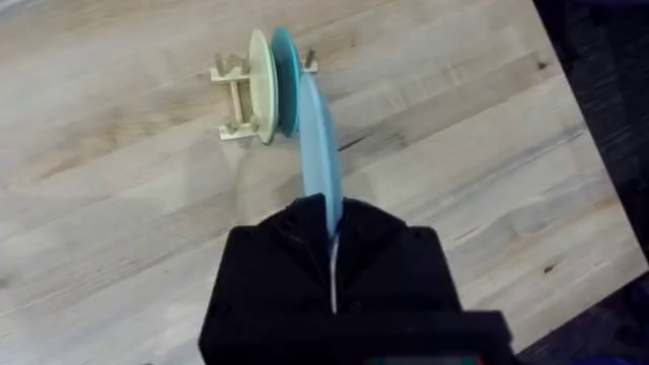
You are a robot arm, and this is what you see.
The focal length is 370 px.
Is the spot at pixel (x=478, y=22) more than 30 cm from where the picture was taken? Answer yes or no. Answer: Yes.
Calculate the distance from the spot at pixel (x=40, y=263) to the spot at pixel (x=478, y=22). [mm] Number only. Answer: 613
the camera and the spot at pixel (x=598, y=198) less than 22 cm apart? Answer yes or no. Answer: No.
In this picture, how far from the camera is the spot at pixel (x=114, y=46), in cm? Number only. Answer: 42.5
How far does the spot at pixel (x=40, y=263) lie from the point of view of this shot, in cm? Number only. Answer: 39.9
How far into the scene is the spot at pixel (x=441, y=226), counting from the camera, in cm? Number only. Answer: 48.6
